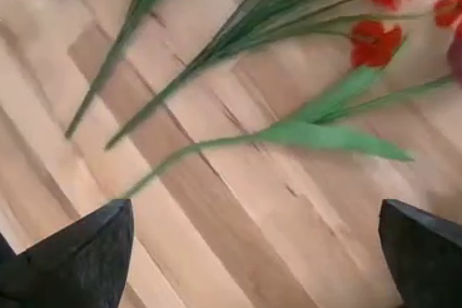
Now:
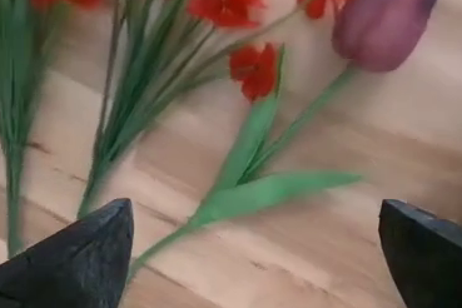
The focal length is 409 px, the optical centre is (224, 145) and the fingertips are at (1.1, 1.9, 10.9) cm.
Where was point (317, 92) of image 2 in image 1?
[410, 84]
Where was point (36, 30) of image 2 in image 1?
out of view
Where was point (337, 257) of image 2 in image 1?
[354, 211]
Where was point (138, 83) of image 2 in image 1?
[275, 10]
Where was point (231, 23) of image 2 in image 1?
out of view
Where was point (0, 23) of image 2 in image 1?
out of view
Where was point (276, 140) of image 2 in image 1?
[356, 105]
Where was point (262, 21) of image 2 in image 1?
[398, 9]
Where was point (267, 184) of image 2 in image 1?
[332, 133]
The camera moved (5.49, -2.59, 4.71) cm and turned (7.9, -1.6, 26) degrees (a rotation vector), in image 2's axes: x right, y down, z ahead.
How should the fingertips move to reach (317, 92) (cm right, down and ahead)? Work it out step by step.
Same point in image 1: (410, 84)
Lens distortion: small
With the camera's turn undone = (410, 84) rotated by (-7.9, 1.6, -26) degrees = (386, 62)
Shift in x = 386 - 317 = 69 px
Pixels from centre = 386 - 224 = 162 px
Depth = (focal length * move right - pixels from centre * move ahead) / shift = (409 * 5.49 - 162 * 4.71) / 69 = (2245.41 - 763.02) / 69 = 1482.39 / 69 = 21.5 cm
Right of the camera = (x - centre x) * depth / focal length = (317 - 224) * 21.5 / 409 = 4.9 cm
Down from the camera = (y - centre y) * depth / focal length = (92 - 145) * 21.5 / 409 = -2.8 cm
From the fingertips = (right, down, depth) - fingertips = (4.9, -2.8, 21.5) - (1.1, 1.9, 10.9) = (3.8, -4.7, 10.6) cm
If I closed now, would that point be between the fingertips? no
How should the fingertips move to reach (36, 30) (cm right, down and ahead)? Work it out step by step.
Same point in image 1: out of view, so can't triangulate
Depth by eye: about 24.5 cm
Right of the camera = (x - centre x) * depth / focal length = (36 - 224) * 24.5 / 409 = -11.3 cm
Down from the camera = (y - centre y) * depth / focal length = (30 - 145) * 24.5 / 409 = -6.9 cm
From the fingertips = (right, down, depth) - fingertips = (-11.3, -6.9, 24.5) - (1.1, 1.9, 10.9) = (-12.4, -8.8, 13.6) cm
If I closed now, would that point be between the fingertips? no
